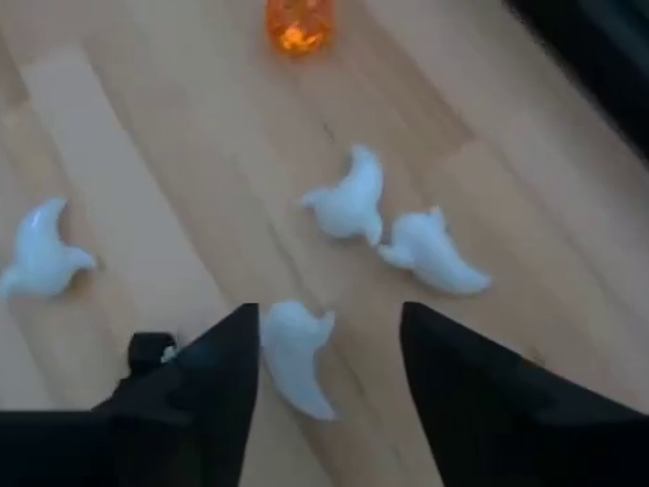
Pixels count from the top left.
Q1. What's the camera's distance to the orange pumpkin seen at <299, 27>? Answer in a sentence.
A1. From the viewpoint of this photo, the orange pumpkin seen at <299, 27> is 6.1 inches away.

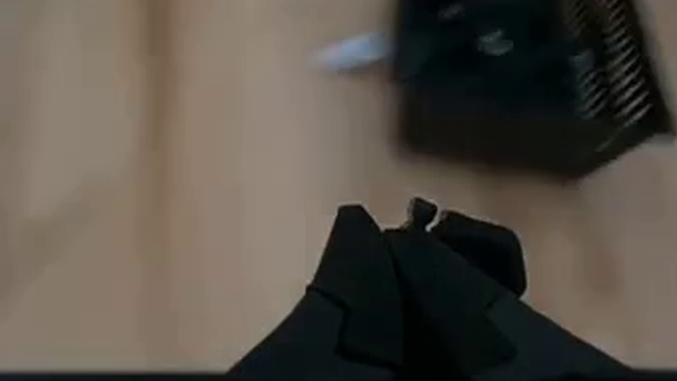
Q2. What's the camera's distance to the black-piece tray seen at <518, 58>? Answer in a sentence.
A2. From the viewpoint of this photo, the black-piece tray seen at <518, 58> is 12.1 inches away.

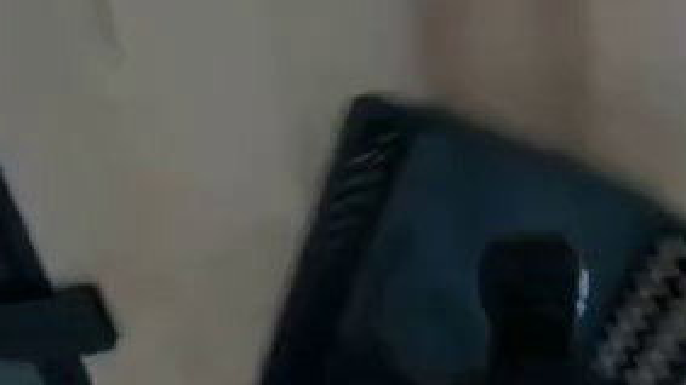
Q3. What's the camera's distance to the black tray seen at <396, 369>? Answer in a sentence.
A3. From the viewpoint of this photo, the black tray seen at <396, 369> is 10.9 inches away.

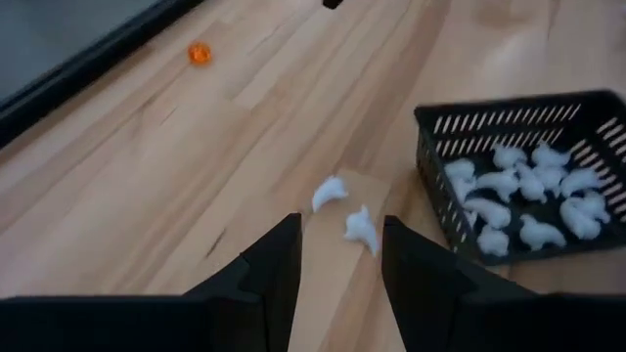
Q4. What's the camera's distance to the white-filled tray seen at <509, 176>? Answer in a sentence.
A4. From the viewpoint of this photo, the white-filled tray seen at <509, 176> is 9.4 inches away.

